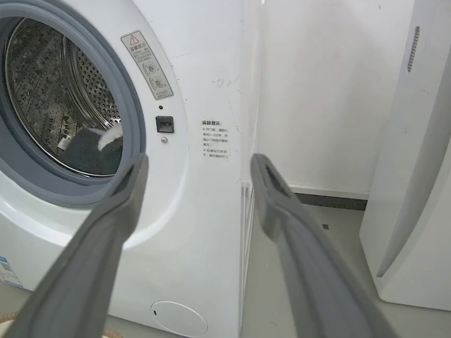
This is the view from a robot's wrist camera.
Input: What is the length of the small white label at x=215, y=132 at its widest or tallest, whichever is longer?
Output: Around 47 millimetres
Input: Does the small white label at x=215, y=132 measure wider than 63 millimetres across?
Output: Nope
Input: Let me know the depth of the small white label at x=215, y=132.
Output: Around 295 millimetres
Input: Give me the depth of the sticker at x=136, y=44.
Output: Around 296 millimetres
